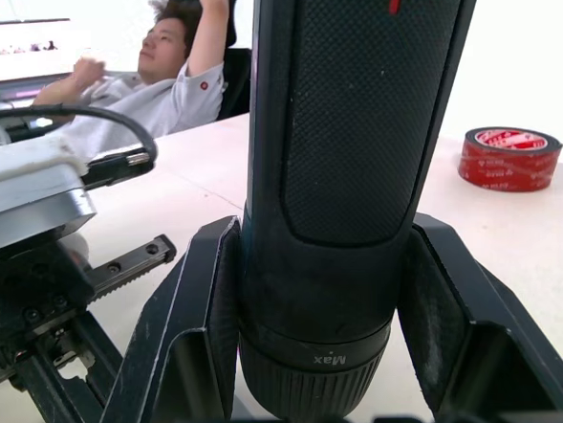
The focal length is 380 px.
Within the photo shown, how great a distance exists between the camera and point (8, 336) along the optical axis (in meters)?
0.123

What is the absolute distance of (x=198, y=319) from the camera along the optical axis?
6.0cm

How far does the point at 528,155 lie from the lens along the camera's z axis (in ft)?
1.300

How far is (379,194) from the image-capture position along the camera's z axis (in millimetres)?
67

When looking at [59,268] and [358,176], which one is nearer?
[358,176]

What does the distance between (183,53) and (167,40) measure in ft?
0.160

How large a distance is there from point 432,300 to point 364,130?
3.3 cm

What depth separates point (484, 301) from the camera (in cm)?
6.2

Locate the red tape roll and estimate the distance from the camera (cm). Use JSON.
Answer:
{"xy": [509, 158], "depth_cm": 40.2}

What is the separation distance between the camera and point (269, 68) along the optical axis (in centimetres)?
6.1

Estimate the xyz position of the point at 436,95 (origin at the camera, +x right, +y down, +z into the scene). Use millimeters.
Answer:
(26, -19, 63)

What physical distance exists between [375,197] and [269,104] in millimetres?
24

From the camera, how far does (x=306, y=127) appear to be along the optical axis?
2.43 inches

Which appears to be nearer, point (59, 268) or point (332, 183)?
point (332, 183)

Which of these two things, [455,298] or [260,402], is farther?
[260,402]

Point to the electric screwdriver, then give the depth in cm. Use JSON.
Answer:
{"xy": [351, 178], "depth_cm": 6.4}

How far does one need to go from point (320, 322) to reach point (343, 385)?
20 millimetres

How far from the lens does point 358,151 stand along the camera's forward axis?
0.206 ft

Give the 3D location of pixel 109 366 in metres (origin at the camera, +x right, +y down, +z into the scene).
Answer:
(-0.062, 0.055, 0.131)

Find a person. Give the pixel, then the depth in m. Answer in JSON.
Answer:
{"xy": [149, 83], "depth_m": 0.931}
